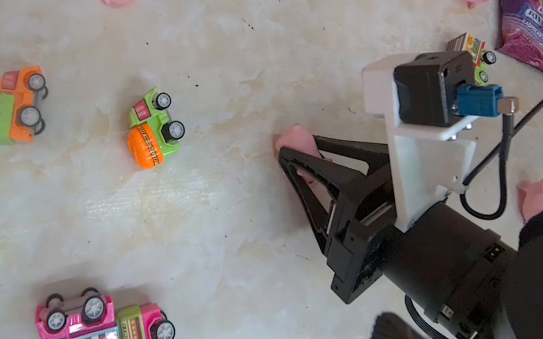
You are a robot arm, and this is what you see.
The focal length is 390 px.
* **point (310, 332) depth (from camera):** 34.2 cm.
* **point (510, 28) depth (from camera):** 50.1 cm.
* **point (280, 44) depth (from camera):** 35.9 cm.
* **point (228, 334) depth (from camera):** 30.6 cm.
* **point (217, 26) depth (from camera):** 32.7 cm.
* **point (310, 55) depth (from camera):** 37.4 cm.
